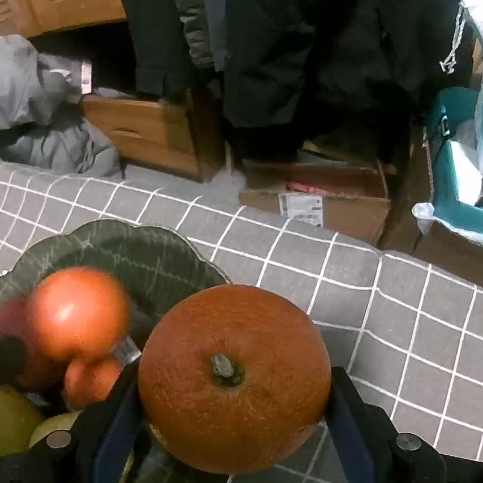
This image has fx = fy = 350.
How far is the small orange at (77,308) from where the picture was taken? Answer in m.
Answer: 0.191 m
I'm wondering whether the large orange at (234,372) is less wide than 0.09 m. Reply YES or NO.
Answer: YES
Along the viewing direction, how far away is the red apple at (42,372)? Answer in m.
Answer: 0.207 m
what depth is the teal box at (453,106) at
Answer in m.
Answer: 0.388 m
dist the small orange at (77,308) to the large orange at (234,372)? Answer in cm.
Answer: 13.8 cm
